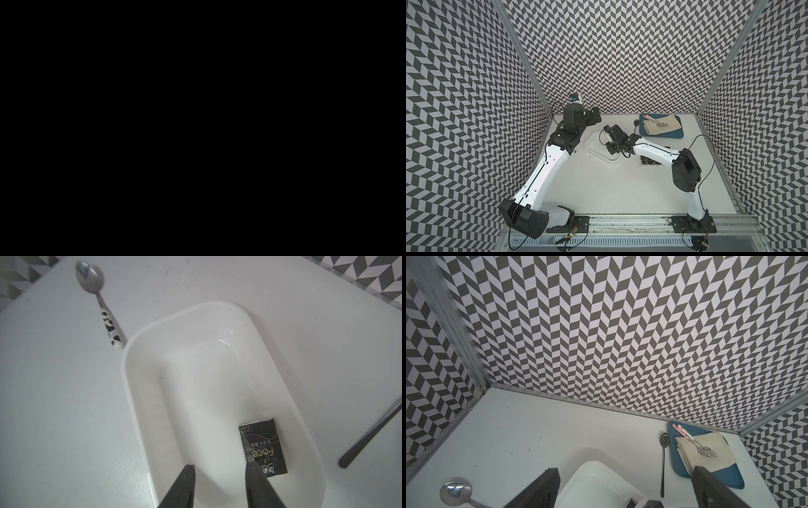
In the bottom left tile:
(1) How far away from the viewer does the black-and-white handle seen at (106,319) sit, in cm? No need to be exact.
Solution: Roughly 25 cm.
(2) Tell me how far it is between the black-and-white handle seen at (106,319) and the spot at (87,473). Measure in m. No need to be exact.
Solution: They're about 0.24 m apart.
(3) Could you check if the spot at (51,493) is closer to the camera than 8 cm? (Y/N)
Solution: N
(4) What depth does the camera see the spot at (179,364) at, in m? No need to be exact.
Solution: 0.23 m.
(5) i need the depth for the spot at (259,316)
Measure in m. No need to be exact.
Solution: Depth: 0.25 m.
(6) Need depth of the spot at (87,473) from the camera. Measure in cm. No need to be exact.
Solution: About 20 cm from the camera.
